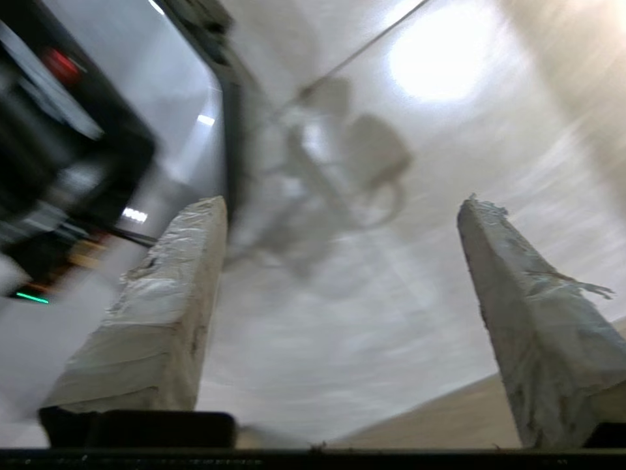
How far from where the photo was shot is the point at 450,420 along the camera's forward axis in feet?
2.175

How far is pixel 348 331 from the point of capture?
637 millimetres

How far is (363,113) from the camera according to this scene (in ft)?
1.751

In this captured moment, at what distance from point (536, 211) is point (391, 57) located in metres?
0.268

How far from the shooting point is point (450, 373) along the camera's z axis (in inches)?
25.02

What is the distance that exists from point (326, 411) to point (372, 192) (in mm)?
380

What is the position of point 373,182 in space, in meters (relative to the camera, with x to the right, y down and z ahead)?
(0.080, -0.069, 0.558)

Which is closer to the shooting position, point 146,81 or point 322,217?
point 146,81

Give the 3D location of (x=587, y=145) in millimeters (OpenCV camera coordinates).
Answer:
(329, -108, 504)

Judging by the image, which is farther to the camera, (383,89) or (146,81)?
(383,89)

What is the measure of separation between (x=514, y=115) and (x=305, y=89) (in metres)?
0.258

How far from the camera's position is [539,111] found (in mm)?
500

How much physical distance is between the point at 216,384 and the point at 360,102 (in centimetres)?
51.4

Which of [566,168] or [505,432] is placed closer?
[566,168]

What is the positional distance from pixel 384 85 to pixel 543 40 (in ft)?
0.598

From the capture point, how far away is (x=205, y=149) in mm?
429

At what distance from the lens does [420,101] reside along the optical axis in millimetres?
518

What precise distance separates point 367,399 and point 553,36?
56.0 cm

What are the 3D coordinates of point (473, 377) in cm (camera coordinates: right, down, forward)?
(24.2, 21.5, 63.1)

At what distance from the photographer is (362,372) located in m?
0.660

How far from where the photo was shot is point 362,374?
66.1 centimetres
